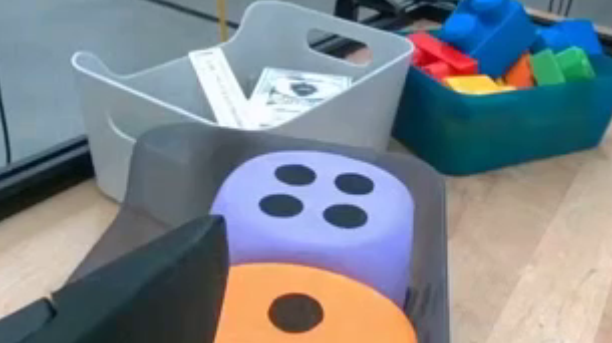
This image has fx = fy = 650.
Between the blue bin @ (536, 125) and the spot at (392, 237), what's the distance? 9.9 inches.
How far off is the blue bin @ (536, 125) from whoever took this picture? 17.7 inches.
Quick one: depth of the spot at (494, 231)? 15.6 inches.
